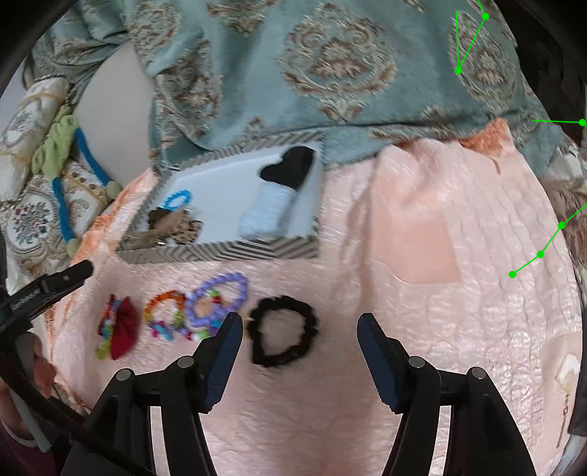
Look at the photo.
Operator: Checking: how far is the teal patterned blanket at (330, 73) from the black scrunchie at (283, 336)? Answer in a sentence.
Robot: The Euclidean distance from the teal patterned blanket at (330, 73) to the black scrunchie at (283, 336) measures 408 millimeters.
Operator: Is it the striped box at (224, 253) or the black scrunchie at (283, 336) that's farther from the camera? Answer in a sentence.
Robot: Of the striped box at (224, 253) and the black scrunchie at (283, 336), the one with the larger depth is the striped box.
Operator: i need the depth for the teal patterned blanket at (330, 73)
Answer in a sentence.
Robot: In camera coordinates, the teal patterned blanket at (330, 73) has a depth of 290 millimeters.
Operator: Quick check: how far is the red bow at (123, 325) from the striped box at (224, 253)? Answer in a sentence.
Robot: The distance from the red bow at (123, 325) to the striped box at (224, 253) is 159 millimeters.
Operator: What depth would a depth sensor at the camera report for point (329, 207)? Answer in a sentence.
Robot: The z-distance from the camera to point (329, 207) is 267 millimeters.
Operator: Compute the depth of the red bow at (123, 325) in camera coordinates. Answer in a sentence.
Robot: From the lens, the red bow at (123, 325) is about 204 millimeters away.
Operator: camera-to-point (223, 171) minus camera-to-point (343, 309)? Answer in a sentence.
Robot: The front-to-back separation from point (343, 309) back to point (223, 171) is 198 millimeters.
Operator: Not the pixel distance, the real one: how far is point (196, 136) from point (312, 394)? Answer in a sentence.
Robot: From point (196, 136) to point (312, 394) it is 512 millimeters.
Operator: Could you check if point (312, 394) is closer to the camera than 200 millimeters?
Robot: yes
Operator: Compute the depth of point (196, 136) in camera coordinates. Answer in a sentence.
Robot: The camera sees point (196, 136) at a depth of 410 millimeters.
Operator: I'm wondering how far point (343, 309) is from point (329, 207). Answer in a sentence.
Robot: The direct distance between point (329, 207) and point (343, 309) works out to 135 millimeters.
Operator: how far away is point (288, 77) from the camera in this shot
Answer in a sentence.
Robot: Looking through the camera, point (288, 77) is about 306 millimeters away.
